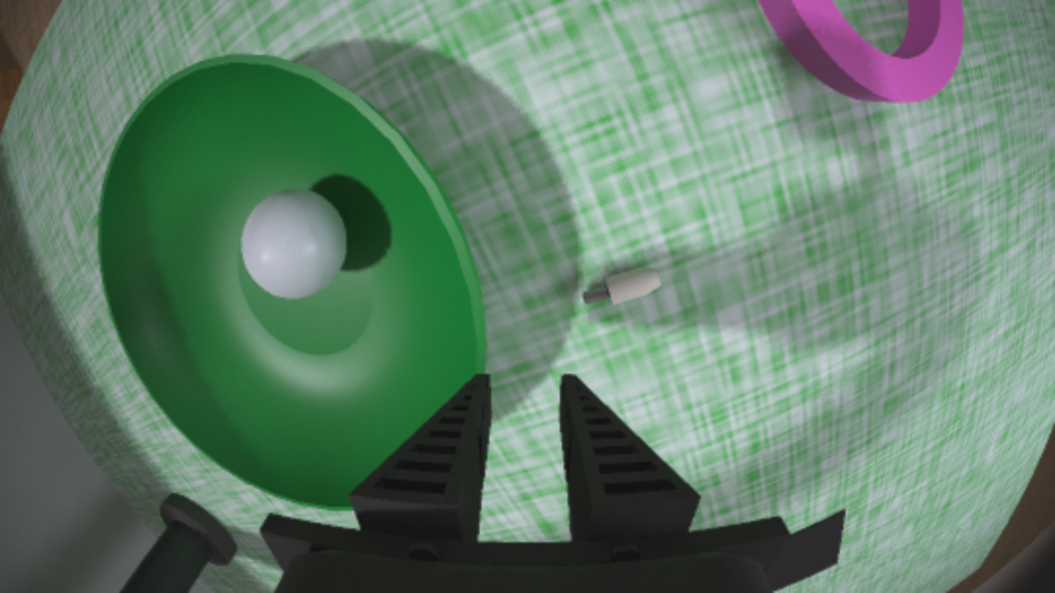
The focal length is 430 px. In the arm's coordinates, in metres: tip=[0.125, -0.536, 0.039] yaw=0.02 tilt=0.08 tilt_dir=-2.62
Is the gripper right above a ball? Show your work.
Ball: at (294, 243)
Spot straight below the gripper: (535, 312)
Error right in the image ≈ -0.082 m
Error up in the image ≈ 0.044 m
Image right, in the arm's axes = (cos(yaw), sin(yaw)) = (cos(0.02), sin(0.02)) = (1.000, 0.020)
Image up, in the arm's axes = (-sin(yaw), cos(yaw)) = (-0.020, 1.000)
Move = error right * image right + error up * image up = -0.082 * (1.000, 0.020) + 0.044 * (-0.020, 1.000) = (-0.083, 0.042) m
Goal = tip + move = (0.125, -0.536) + (-0.083, 0.042) = (0.042, -0.494) m
Distance to move = sqrt((-0.083)^2 + 0.042^2) = 0.093 m
Lined up (within 0.02 m)? 0.093 >= 0.02, so no
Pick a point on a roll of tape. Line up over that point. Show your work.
Roll of tape: at (838, 45)
Spot straight below the gripper: (535, 312)
Error right in the image ≈ 0.114 m
Error up in the image ≈ 0.121 m
Image right, in the arm's axes = (cos(yaw), sin(yaw)) = (cos(0.02), sin(0.02)) = (1.000, 0.020)
Image up, in the arm's axes = (-sin(yaw), cos(yaw)) = (-0.020, 1.000)
Move = error right * image right + error up * image up = 0.114 * (1.000, 0.020) + 0.121 * (-0.020, 1.000) = (0.112, 0.123) m
Goal = tip + move = (0.125, -0.536) + (0.112, 0.123) = (0.237, -0.413) m
Distance to move = sqrt(0.112^2 + 0.123^2) = 0.166 m
Lined up before the move (within 0.02 m)? 0.166 >= 0.02, so no
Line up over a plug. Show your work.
Plug: at (625, 286)
Spot straight below the gripper: (535, 312)
Error right in the image ≈ 0.035 m
Error up in the image ≈ 0.017 m
Image right, in the arm's axes = (cos(yaw), sin(yaw)) = (cos(0.02), sin(0.02)) = (1.000, 0.020)
Image up, in the arm's axes = (-sin(yaw), cos(yaw)) = (-0.020, 1.000)
Move = error right * image right + error up * image up = 0.035 * (1.000, 0.020) + 0.017 * (-0.020, 1.000) = (0.035, 0.018) m
Goal = tip + move = (0.125, -0.536) + (0.035, 0.018) = (0.160, -0.518) m
Distance to move = sqrt(0.035^2 + 0.018^2) = 0.039 m
Lined up before the move (within 0.02 m)? 0.039 >= 0.02, so no
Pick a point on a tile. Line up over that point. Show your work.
Tile: at (807, 552)
Spot straight below the gripper: (535, 312)
Error right in the image ≈ 0.219 m
Error up in the image ≈ -0.204 m
Image right, in the arm's axes = (cos(yaw), sin(yaw)) = (cos(0.02), sin(0.02)) = (1.000, 0.020)
Image up, in the arm's axes = (-sin(yaw), cos(yaw)) = (-0.020, 1.000)
Move = error right * image right + error up * image up = 0.219 * (1.000, 0.020) + (-0.204) * (-0.020, 1.000) = (0.223, -0.200) m
Goal = tip + move = (0.125, -0.536) + (0.223, -0.200) = (0.348, -0.736) m
Distance to move = sqrt(0.223^2 + (-0.200)^2) = 0.300 m
Lined up before the move (within 0.02 m)? 0.300 >= 0.02, so no
